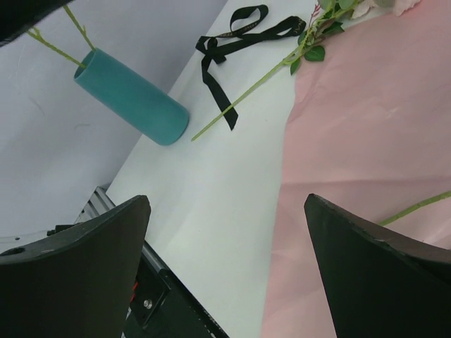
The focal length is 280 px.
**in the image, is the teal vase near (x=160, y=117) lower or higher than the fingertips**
higher

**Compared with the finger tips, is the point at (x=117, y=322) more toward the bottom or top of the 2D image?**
bottom

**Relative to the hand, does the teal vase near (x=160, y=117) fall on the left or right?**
left

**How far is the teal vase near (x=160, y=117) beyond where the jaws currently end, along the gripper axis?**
34.1cm

